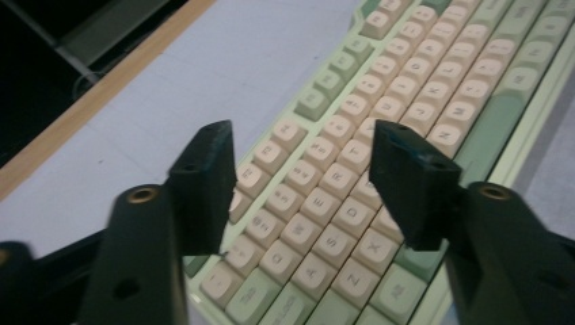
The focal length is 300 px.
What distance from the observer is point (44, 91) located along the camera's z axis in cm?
130.4

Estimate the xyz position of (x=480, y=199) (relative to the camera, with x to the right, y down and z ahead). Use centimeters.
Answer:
(4.8, 0.9, 7.3)

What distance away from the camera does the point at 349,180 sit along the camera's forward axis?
16.7 centimetres

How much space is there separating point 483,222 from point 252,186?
0.129 meters

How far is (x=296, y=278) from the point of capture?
14.8 cm

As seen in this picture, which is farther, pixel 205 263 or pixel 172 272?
pixel 205 263

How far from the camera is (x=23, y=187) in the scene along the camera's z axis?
0.304 meters

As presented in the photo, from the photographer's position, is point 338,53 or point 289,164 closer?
point 289,164

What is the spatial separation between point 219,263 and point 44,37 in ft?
5.075

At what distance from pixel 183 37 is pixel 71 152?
18.6cm

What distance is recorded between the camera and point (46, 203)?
279mm

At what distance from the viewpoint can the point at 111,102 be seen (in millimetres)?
339

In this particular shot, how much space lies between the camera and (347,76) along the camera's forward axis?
0.206 m

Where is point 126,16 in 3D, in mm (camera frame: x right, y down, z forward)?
(-780, -709, 1415)

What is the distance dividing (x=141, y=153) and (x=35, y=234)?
0.115 metres

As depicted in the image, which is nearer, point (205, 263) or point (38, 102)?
point (205, 263)

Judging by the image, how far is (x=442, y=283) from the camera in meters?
0.135

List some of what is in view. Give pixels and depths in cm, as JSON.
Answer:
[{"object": "letter keys", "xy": [379, 102], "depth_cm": 18.7}]
